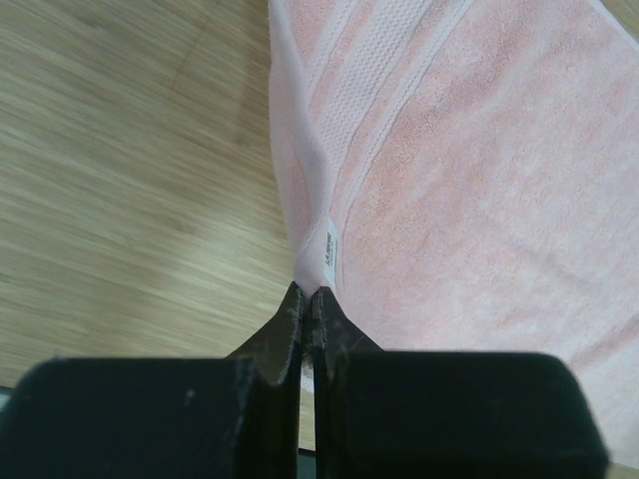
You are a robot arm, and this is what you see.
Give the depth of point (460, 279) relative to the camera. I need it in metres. Estimated at 0.336 metres.
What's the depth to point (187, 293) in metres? 0.278 metres from the camera.
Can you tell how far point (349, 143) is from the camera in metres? Around 0.274 metres.
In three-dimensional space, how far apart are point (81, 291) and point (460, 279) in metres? Roughly 0.291 metres in a straight line.
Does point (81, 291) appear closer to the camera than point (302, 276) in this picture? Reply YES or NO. NO
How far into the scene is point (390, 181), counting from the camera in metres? About 0.290 metres from the camera.
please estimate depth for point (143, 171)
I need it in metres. It's about 0.245 metres away.
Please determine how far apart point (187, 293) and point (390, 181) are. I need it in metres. Straight line: 0.169 metres.
